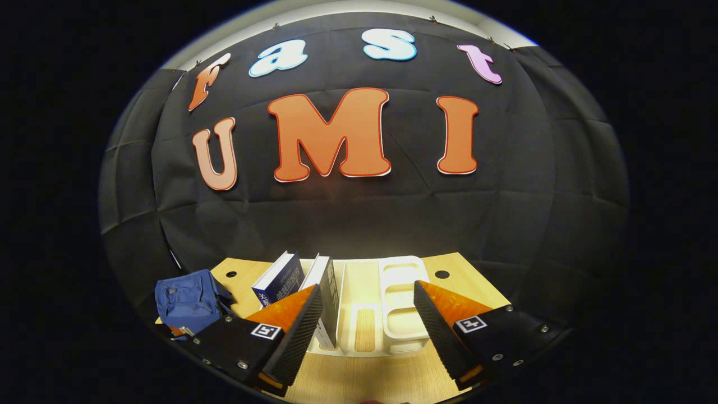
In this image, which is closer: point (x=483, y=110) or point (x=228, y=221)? Point (x=483, y=110).
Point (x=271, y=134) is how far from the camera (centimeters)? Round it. 47 cm.
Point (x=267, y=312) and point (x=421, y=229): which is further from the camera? Point (x=421, y=229).
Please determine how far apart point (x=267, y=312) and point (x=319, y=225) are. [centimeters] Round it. 52 cm.
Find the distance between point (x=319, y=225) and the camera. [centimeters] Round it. 60 cm.
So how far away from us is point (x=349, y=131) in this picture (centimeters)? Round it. 47 cm.
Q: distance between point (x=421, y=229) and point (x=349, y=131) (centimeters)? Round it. 44 cm.
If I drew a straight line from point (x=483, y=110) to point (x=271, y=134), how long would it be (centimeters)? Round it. 73 cm.
